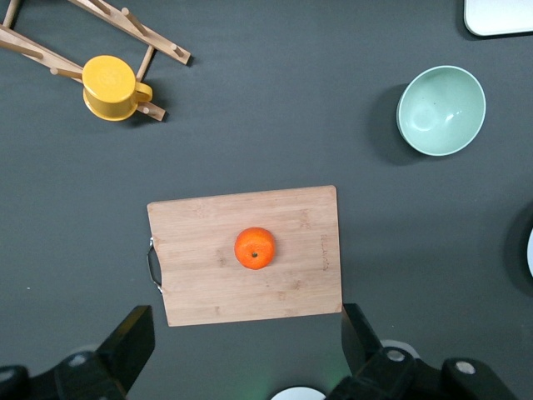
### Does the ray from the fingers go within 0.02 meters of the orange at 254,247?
no

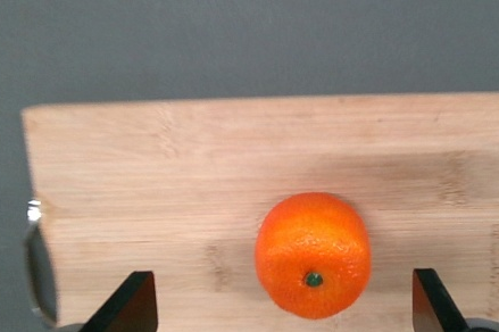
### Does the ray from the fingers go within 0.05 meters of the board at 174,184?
no

